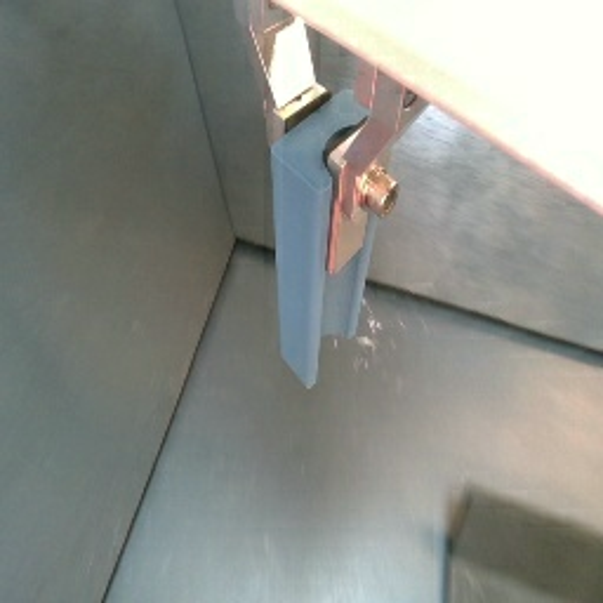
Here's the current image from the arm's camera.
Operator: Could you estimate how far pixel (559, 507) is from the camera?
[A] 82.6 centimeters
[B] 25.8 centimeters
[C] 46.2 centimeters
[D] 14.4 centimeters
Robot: [B] 25.8 centimeters
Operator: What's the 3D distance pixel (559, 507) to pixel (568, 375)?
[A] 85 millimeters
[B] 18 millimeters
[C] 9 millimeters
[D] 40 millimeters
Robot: [A] 85 millimeters
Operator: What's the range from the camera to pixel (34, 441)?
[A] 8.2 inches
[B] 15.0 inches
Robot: [A] 8.2 inches
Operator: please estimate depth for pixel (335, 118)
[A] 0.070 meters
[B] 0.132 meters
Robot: [B] 0.132 meters
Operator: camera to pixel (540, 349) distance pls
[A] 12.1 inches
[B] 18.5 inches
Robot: [A] 12.1 inches
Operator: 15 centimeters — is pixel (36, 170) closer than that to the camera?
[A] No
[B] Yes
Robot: [A] No
